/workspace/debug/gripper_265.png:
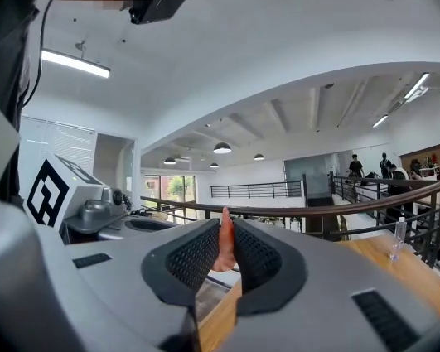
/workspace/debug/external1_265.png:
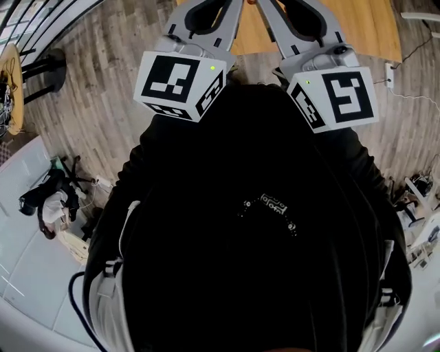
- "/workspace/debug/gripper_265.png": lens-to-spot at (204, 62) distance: 1.52 m.
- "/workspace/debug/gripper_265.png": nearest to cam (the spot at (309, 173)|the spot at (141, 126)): The spot at (141, 126).
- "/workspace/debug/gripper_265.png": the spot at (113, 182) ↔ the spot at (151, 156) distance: 1.87 m.
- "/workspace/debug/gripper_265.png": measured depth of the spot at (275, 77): 0.89 m.
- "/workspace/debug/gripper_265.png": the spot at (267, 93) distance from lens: 0.99 m.
